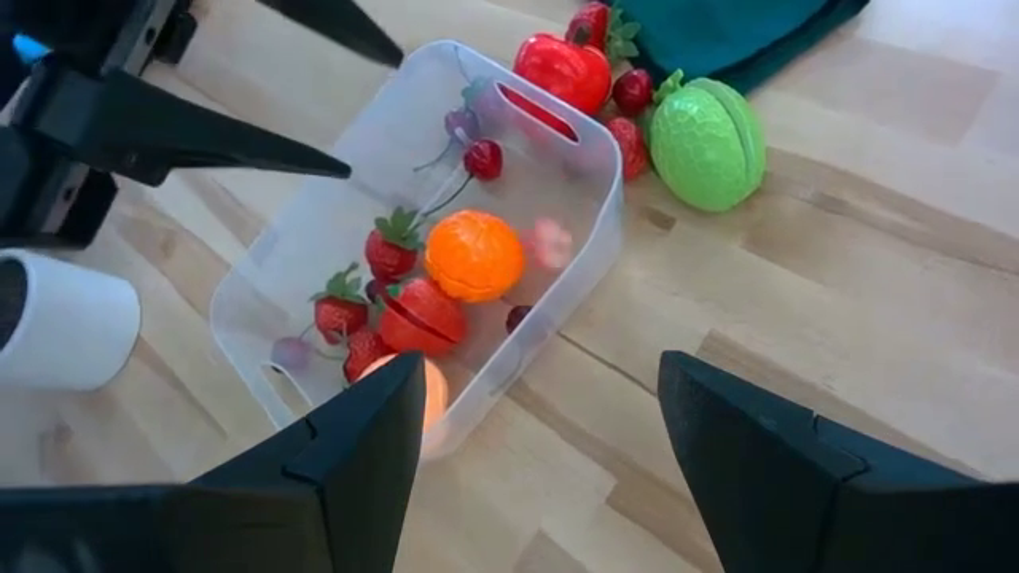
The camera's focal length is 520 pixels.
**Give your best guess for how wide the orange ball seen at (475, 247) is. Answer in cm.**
5.0 cm

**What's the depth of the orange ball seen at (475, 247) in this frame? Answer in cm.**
26.3 cm

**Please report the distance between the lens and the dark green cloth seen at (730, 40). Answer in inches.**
11.2 in

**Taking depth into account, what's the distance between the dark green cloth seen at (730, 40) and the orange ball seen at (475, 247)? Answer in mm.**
183 mm

